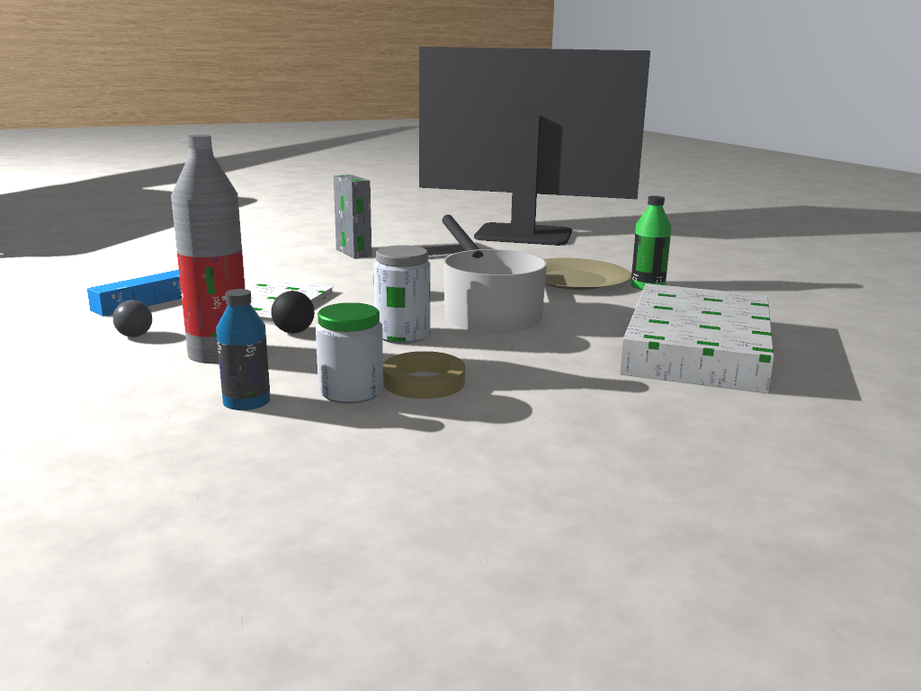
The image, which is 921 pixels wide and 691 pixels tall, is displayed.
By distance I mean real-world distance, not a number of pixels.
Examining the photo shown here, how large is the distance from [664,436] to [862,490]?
21.7cm

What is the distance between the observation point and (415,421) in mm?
1008

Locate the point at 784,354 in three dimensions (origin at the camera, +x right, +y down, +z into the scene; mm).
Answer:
(488, 14, 1245)

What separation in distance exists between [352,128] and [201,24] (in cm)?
92.5

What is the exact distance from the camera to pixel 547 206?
2.345 m

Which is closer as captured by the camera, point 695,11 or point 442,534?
point 442,534

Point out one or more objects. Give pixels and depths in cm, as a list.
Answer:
- jar (349,353): 102.4 cm
- bottle (651,246): 153.0 cm

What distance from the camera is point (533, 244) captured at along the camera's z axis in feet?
6.244

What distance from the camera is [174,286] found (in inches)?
57.10

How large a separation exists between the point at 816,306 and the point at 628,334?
20.42 inches

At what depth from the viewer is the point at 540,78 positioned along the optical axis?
1.857m

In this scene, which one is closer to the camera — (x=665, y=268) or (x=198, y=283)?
(x=198, y=283)

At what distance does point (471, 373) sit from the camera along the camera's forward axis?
115.5 cm

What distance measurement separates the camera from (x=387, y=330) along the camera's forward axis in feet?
4.127

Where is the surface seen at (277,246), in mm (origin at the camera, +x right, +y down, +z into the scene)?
(-409, -222, 1848)

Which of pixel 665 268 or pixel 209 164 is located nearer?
pixel 209 164

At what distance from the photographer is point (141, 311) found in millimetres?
1251

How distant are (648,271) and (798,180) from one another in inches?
63.93
